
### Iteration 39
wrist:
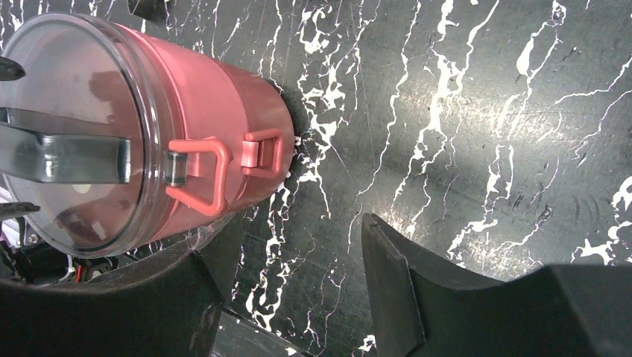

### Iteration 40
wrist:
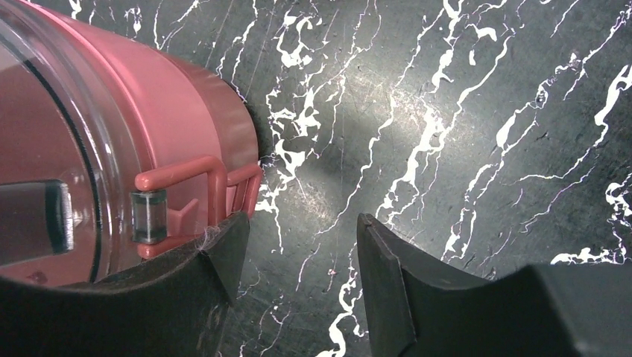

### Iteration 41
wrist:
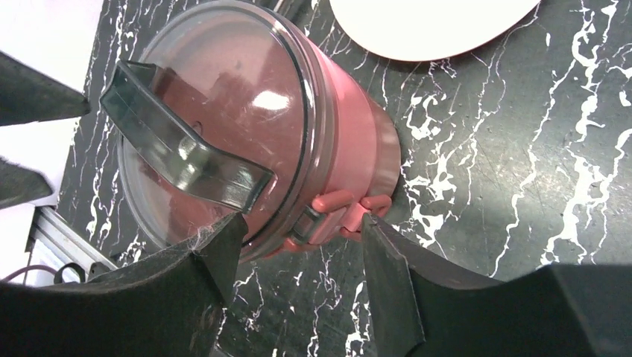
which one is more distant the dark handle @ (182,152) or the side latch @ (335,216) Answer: The side latch.
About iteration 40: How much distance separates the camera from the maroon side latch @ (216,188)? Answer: 0.136 m from the camera.
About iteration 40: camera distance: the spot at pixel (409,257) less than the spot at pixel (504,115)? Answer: Yes
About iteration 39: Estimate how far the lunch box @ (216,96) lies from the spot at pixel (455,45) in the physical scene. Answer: About 0.199 m apart.
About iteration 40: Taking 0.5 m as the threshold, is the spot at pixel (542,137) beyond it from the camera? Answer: No
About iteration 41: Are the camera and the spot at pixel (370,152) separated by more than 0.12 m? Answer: Yes
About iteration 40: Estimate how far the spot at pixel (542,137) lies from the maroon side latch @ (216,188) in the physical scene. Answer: Somewhere around 0.255 m.
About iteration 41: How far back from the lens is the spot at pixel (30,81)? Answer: Close to 0.200 m.
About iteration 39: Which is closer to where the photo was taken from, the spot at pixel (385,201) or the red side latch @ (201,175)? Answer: The red side latch @ (201,175), I think.
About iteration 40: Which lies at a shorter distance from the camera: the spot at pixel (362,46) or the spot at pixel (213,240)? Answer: The spot at pixel (213,240), it seems.
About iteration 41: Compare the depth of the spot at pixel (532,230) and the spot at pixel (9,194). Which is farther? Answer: The spot at pixel (532,230).
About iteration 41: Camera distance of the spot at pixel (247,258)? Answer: Depth: 0.160 m.
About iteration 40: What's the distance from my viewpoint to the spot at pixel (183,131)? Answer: It's roughly 0.146 m from the lens.
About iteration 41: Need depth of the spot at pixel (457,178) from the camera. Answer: It's roughly 0.279 m from the lens.
